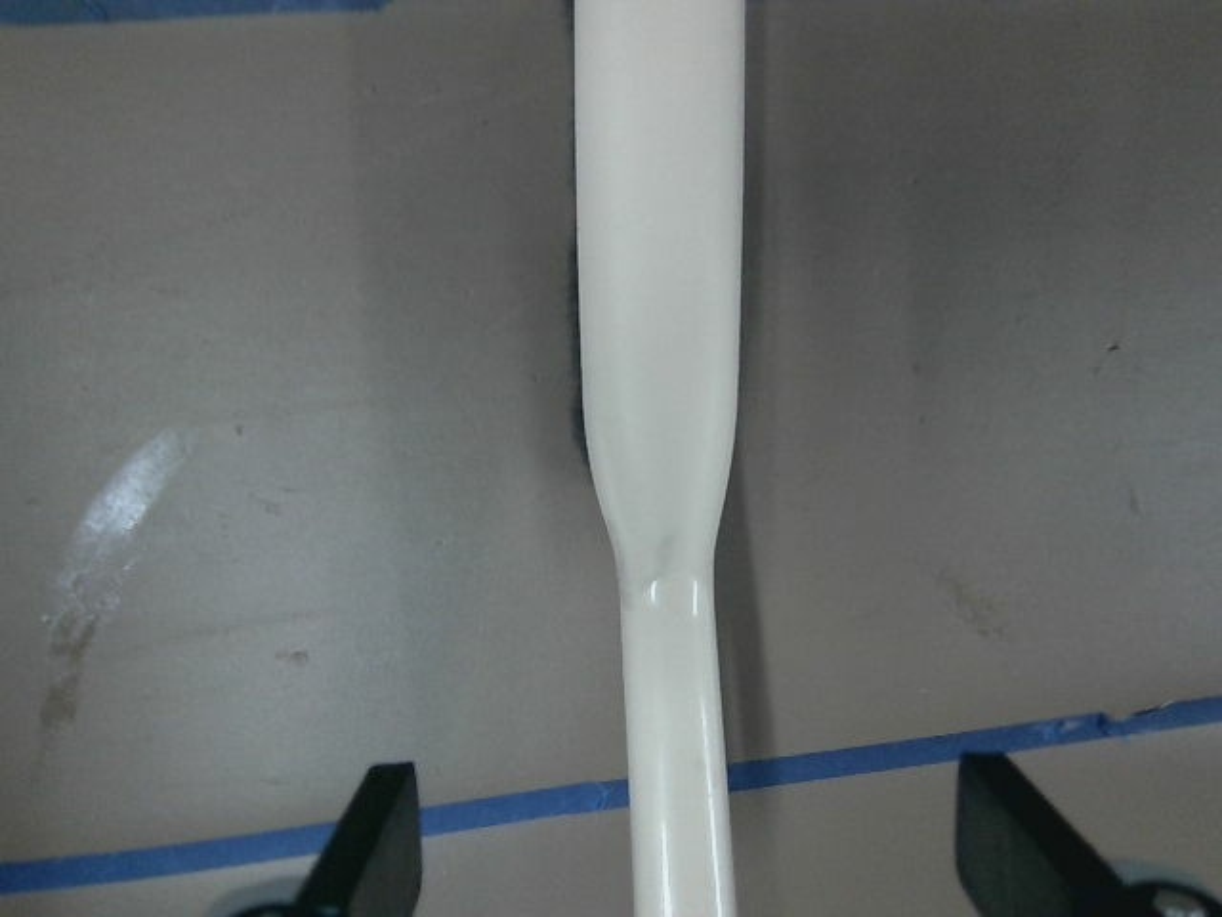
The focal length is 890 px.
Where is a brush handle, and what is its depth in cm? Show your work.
Location: (659, 62)
Endpoints: (590, 458), (730, 458)
Apparent span = 730 - 590 = 140 px
Physical span ≈ 3.4 cm
Distance from the camera = focal length * physical span / apparent span = 890 * 3.4 / 140 = 21.6 cm
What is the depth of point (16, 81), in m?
0.23
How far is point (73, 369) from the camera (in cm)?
24.3
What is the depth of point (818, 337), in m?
0.27
